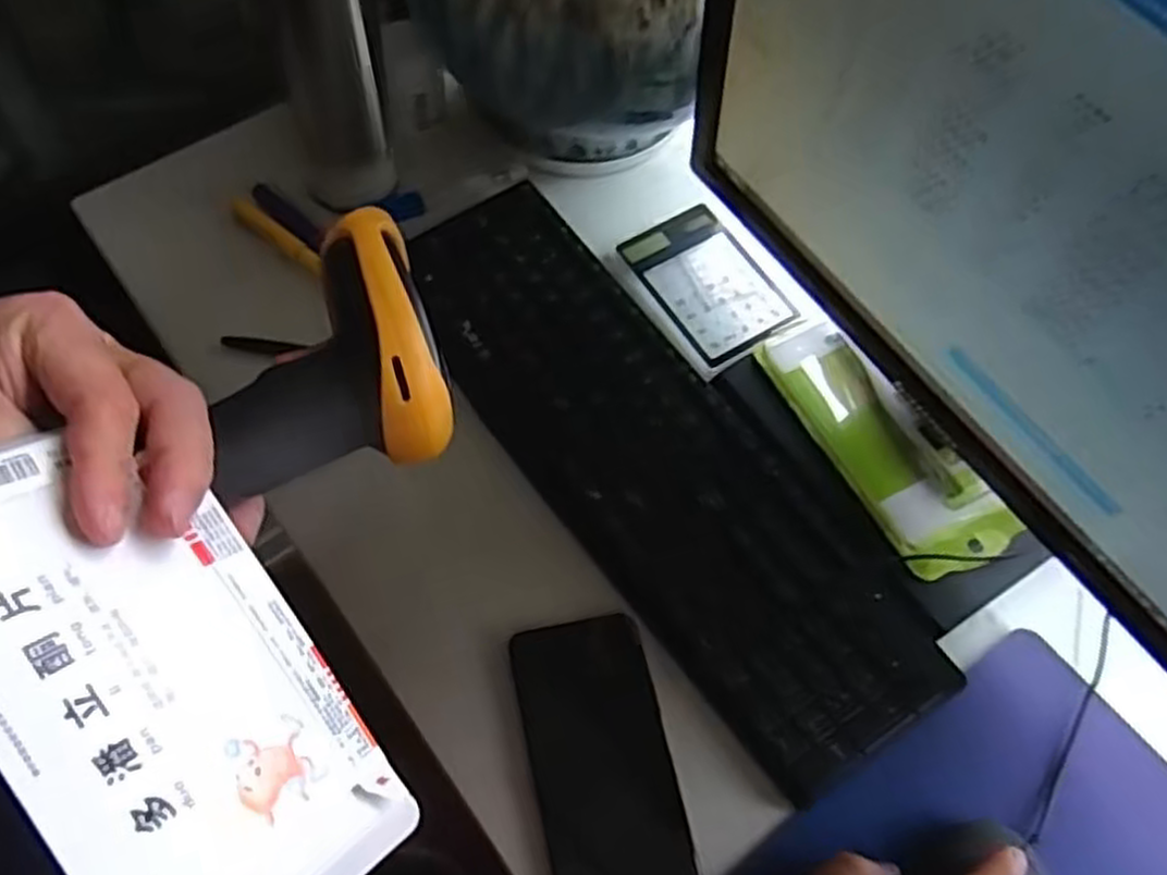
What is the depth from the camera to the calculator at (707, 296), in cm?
57.4
